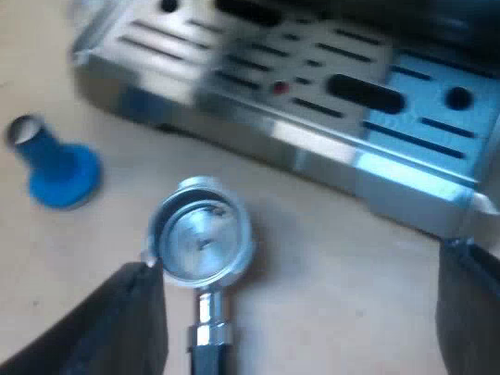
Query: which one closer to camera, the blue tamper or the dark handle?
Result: The dark handle
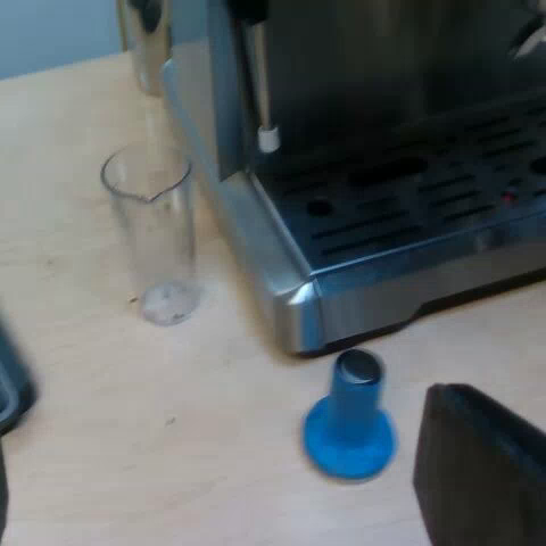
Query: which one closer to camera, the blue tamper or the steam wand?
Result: The blue tamper
